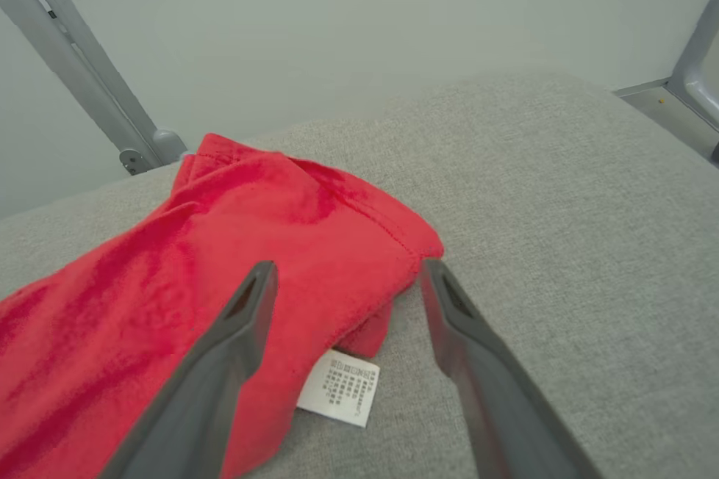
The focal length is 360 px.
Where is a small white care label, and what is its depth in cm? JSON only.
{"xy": [339, 386], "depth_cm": 16.1}
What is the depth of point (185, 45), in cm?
49.7
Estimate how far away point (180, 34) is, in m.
0.485
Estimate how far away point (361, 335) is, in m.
0.167
